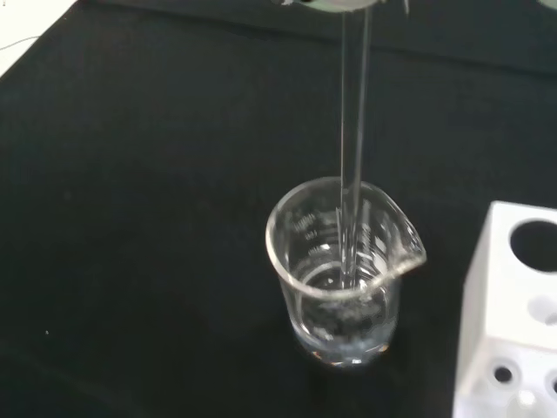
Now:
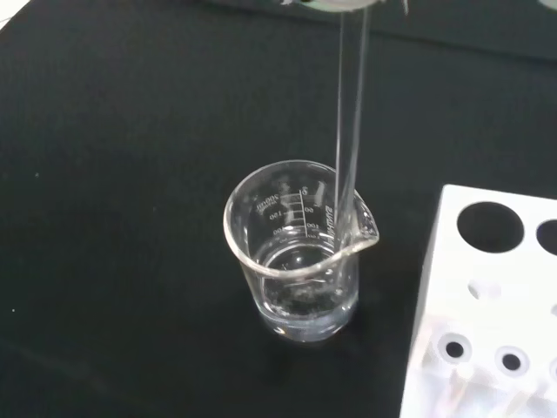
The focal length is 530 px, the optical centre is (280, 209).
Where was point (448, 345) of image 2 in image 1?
[497, 370]
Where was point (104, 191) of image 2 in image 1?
[133, 210]
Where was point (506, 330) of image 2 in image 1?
out of view
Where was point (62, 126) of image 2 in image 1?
[90, 146]
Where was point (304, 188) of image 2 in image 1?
[344, 206]
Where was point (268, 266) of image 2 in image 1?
[304, 286]
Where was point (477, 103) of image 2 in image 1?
[512, 119]
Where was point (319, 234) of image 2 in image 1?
[356, 254]
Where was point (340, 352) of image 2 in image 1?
[382, 377]
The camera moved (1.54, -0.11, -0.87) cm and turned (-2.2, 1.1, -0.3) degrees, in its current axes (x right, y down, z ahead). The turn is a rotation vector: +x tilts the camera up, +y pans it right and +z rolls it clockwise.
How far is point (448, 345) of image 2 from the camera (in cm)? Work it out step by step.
In image 1: (497, 370)
Lens distortion: small
Without the rotation = (497, 370) rotated by (2.2, -1.1, 0.3) degrees = (482, 348)
Parallax in x = 482 - 448 = 34 px
Pixels from centre = 482 - 280 = 202 px
Depth = (focal length · move right - pixels from centre · move ahead) / parallax = (530 · 1.54 - 202 · (-0.87)) / 34 = (816.2 - (-175.74)) / 34 = 991.94 / 34 = 29.2 cm
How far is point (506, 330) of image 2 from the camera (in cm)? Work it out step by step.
In image 1: out of view, so can't triangulate
Depth by eye ≈ 22.9 cm
